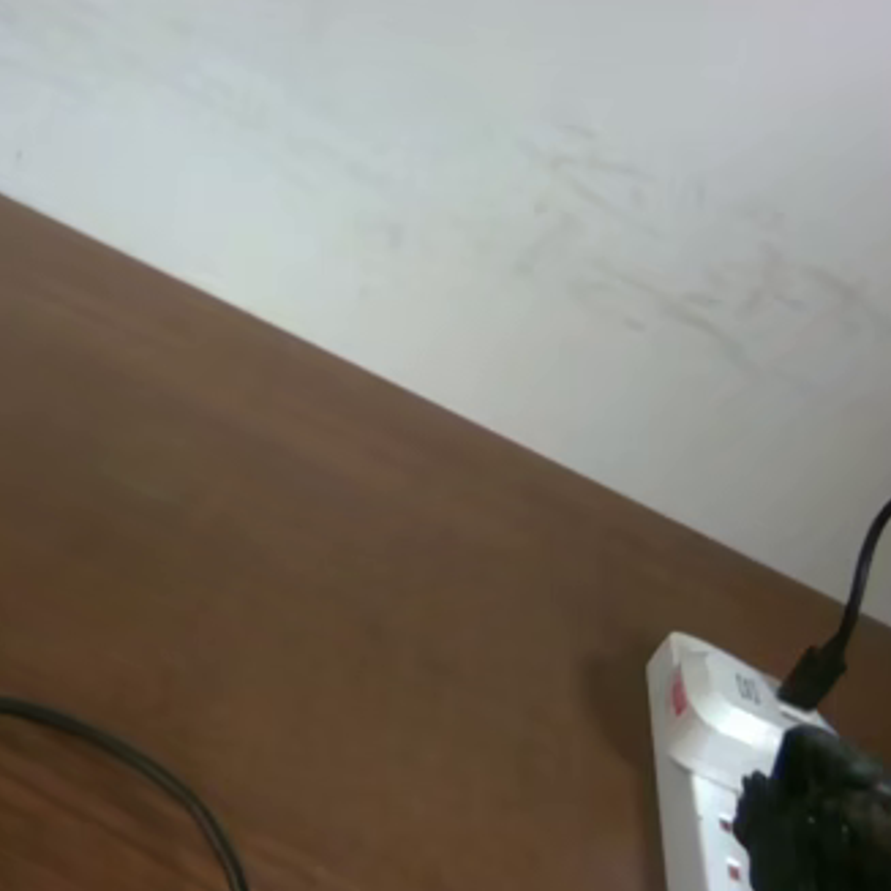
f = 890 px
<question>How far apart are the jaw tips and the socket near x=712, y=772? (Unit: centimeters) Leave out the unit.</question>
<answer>31.5</answer>
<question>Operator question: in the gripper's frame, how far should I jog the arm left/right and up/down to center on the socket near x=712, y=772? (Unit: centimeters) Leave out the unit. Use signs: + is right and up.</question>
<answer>14.4, -19.9</answer>
